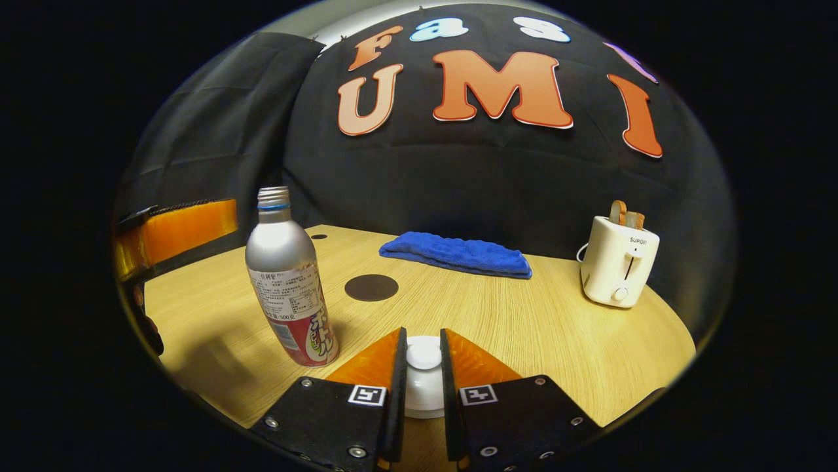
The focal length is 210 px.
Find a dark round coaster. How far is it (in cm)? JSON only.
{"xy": [371, 287], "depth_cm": 37.1}
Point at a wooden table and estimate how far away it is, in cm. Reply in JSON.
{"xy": [537, 328], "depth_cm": 25.3}
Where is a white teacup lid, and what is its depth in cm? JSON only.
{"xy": [423, 396], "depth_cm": 8.5}
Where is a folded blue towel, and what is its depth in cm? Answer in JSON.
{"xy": [458, 254], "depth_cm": 48.9}
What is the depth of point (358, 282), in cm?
38.8
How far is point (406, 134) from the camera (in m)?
0.554
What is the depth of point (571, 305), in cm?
29.6
